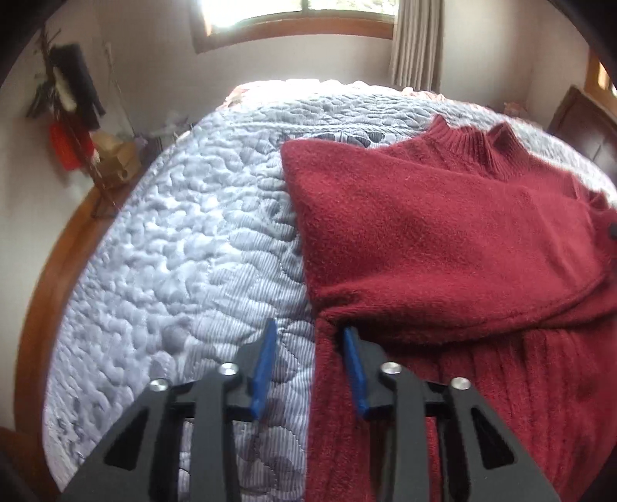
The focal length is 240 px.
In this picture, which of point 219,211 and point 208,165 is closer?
point 219,211

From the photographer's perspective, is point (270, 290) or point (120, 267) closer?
point (270, 290)

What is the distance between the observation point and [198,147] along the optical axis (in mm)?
241

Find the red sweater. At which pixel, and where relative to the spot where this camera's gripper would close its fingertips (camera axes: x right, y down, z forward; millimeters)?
(444, 239), offset (86, -49, 1)

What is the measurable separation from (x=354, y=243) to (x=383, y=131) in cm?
19.1

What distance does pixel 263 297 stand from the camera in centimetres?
13.5

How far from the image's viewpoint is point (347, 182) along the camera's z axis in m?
0.157

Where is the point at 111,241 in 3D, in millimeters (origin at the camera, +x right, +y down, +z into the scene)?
(-344, -37, 308)

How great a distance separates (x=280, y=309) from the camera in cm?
13.3

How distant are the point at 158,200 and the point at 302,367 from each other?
217mm

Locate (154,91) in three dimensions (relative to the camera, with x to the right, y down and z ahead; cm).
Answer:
(-129.4, -144.8, 128.7)

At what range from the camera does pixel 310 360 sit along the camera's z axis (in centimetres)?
11.8

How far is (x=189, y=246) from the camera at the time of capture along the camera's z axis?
0.546 ft

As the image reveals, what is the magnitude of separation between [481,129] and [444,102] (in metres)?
0.087

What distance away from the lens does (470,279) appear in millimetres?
113

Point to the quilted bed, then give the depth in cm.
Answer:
(174,251), 17.1 cm

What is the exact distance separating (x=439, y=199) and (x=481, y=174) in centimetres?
10.2

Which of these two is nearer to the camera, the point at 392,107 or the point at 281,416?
the point at 281,416

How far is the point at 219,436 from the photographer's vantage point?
0.046 m
